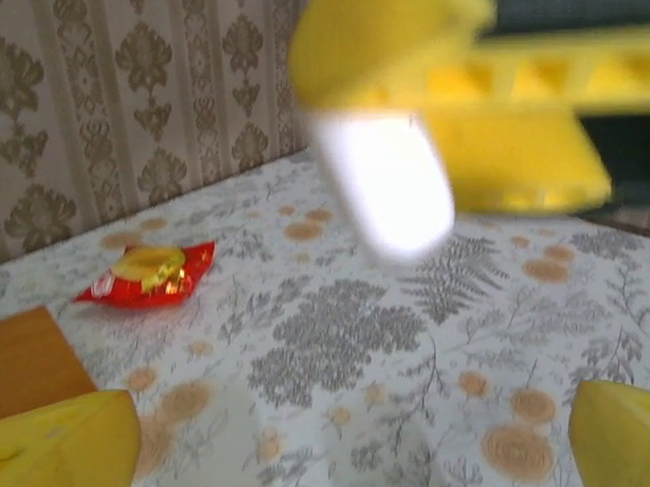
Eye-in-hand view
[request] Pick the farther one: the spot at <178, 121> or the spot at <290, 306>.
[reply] spot at <178, 121>
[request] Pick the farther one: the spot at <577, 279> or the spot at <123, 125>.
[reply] spot at <123, 125>
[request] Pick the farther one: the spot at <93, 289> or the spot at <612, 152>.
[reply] spot at <93, 289>
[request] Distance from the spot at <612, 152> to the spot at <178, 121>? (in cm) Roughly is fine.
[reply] 55
